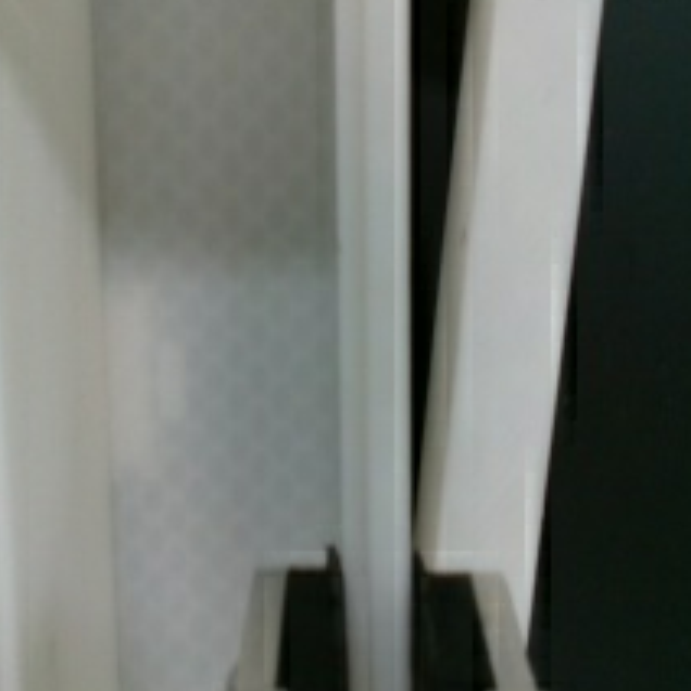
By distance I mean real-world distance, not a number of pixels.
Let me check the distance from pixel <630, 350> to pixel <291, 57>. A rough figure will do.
4 in
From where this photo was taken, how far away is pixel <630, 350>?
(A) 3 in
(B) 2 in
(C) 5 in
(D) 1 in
(C) 5 in
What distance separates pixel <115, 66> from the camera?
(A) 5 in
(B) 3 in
(A) 5 in
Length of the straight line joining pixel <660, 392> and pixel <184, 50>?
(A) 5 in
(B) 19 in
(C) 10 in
(A) 5 in
